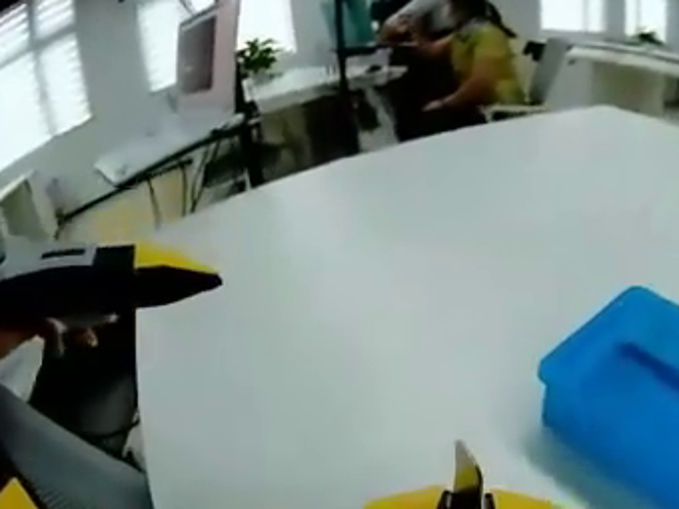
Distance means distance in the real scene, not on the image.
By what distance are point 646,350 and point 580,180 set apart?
36.8 cm

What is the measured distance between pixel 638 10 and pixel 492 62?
4.670m

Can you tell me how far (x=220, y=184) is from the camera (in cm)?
210.5

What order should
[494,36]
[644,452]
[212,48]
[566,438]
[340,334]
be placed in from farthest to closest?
1. [494,36]
2. [212,48]
3. [340,334]
4. [566,438]
5. [644,452]

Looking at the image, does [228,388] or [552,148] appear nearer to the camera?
[228,388]

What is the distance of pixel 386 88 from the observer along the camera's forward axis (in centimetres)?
221.6

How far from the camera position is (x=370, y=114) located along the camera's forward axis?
7.540 ft

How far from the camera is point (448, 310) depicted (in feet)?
1.171

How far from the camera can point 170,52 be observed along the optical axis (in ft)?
11.611

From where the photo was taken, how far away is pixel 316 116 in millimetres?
2719

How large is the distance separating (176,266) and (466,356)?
0.721 ft

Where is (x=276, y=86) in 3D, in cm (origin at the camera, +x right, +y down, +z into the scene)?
(-40.9, -95.5, 230.6)

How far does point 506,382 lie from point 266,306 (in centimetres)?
24.3

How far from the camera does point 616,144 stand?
0.663 metres

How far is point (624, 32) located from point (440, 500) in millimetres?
6301

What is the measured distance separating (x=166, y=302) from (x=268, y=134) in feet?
9.349

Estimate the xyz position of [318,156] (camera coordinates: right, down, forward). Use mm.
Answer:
(-161, -652, 2804)

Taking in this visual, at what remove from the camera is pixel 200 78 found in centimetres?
80.6

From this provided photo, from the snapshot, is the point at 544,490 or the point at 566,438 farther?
the point at 566,438

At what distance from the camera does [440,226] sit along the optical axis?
1.606 feet

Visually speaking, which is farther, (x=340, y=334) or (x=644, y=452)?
(x=340, y=334)

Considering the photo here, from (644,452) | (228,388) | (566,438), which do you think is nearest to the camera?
(644,452)

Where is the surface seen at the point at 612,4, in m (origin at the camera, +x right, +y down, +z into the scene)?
(3.253, -3.452, 3.990)
